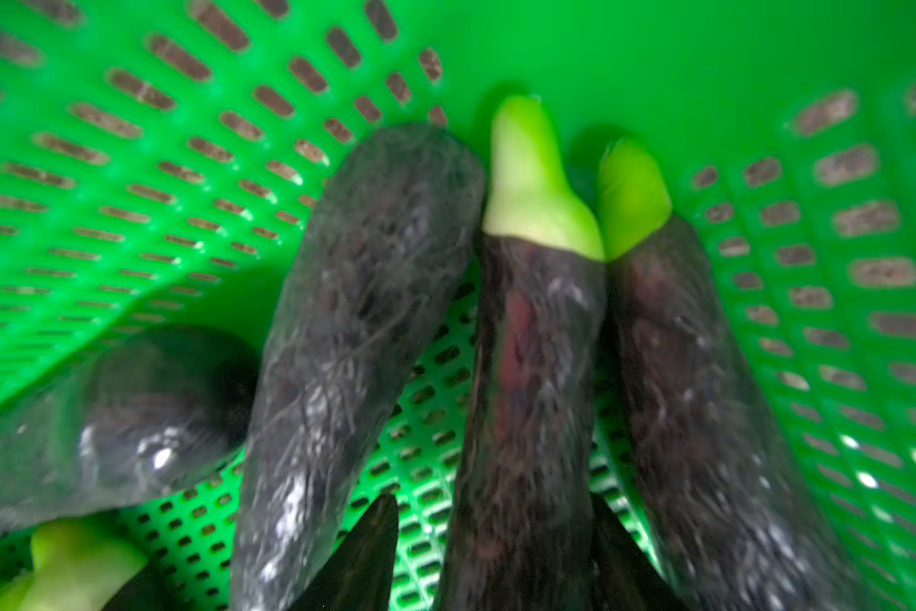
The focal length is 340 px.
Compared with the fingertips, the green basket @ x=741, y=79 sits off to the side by 4.8 cm right.
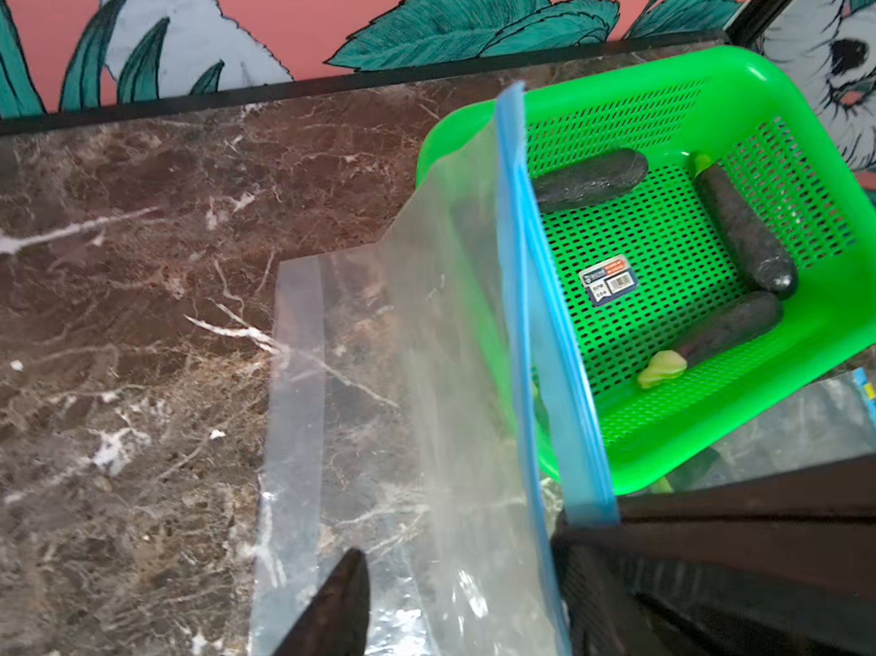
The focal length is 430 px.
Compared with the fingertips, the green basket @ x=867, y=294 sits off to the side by 34.4 cm right.
